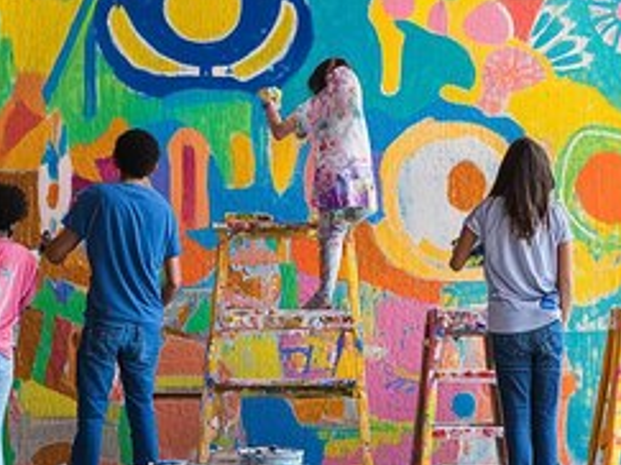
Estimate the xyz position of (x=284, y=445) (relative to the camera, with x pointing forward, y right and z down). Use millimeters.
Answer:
(11054, -127, 1060)

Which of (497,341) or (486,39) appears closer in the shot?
(497,341)

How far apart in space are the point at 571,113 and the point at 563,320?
6.69 feet

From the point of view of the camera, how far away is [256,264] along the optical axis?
36.6 feet

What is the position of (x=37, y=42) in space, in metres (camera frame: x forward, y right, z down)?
(11.09, -1.37, -0.96)

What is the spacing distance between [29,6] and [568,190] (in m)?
2.86

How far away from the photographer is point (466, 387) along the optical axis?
11.2m

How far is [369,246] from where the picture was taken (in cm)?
1107

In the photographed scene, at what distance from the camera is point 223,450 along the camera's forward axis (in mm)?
10929

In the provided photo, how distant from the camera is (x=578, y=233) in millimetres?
11121

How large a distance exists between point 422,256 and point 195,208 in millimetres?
1164

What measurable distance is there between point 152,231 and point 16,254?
0.64 m

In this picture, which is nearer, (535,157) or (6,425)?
(535,157)

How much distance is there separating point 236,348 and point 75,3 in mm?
1925

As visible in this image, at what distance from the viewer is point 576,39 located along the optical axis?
11.1 metres

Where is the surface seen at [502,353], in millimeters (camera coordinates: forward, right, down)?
(9317, 804, 509)

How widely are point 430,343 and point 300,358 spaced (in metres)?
1.28

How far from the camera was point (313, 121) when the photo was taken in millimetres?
10371

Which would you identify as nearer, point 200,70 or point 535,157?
point 535,157

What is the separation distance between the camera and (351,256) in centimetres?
1042

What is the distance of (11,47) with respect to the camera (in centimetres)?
1109
